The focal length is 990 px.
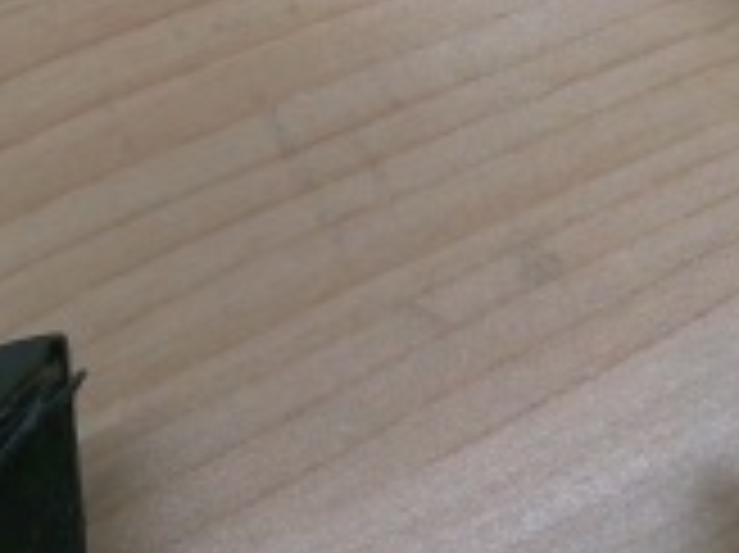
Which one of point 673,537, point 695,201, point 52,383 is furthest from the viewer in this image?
point 695,201

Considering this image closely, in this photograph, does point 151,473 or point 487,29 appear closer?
point 151,473

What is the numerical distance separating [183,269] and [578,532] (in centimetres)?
5.5

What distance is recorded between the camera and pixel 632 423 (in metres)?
0.109

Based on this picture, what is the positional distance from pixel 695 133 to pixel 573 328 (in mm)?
35

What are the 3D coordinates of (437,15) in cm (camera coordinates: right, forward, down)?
(0.9, 14.3, -3.7)

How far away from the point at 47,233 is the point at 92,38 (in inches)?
1.30

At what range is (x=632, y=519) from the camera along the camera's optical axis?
0.339 ft

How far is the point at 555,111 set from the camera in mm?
133

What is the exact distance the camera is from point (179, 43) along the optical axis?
0.457 feet

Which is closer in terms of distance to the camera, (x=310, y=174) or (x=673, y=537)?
(x=673, y=537)

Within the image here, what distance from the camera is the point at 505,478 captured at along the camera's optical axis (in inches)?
4.15

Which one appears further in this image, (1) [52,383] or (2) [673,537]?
(2) [673,537]

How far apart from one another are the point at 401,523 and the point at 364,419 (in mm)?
13

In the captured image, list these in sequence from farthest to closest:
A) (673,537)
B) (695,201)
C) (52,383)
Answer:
(695,201) > (673,537) > (52,383)

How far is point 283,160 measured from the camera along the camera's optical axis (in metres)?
0.128

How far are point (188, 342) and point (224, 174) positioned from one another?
25mm

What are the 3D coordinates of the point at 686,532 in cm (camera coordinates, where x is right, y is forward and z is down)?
(3.3, 10.3, 2.7)

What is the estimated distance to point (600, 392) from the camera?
11.1 centimetres

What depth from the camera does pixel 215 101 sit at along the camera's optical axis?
0.134 metres

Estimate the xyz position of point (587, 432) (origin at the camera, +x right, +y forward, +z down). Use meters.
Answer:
(0.024, 0.108, 0.017)

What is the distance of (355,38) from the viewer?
0.459 ft

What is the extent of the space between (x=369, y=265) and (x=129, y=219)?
0.101 ft
